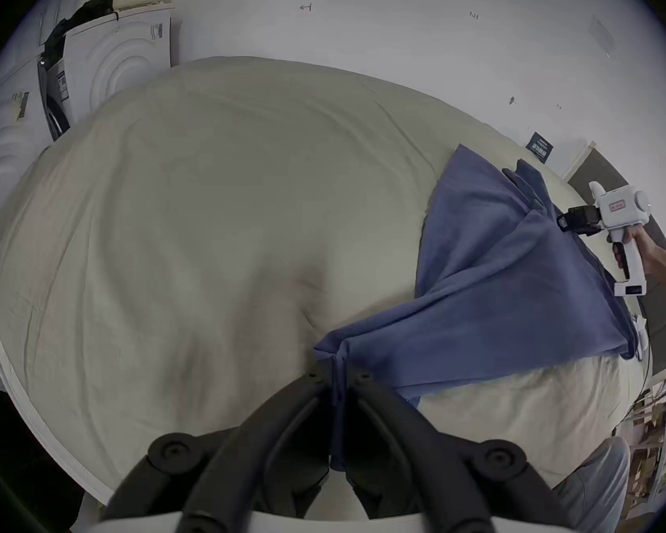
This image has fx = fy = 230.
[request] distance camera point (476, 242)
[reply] 18.4 cm
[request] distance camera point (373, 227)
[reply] 16.9 cm
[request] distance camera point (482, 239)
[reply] 18.9 cm
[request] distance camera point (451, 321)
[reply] 14.1 cm
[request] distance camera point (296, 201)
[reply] 16.9 cm
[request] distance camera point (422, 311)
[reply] 14.0 cm
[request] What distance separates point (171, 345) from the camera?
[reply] 9.9 cm
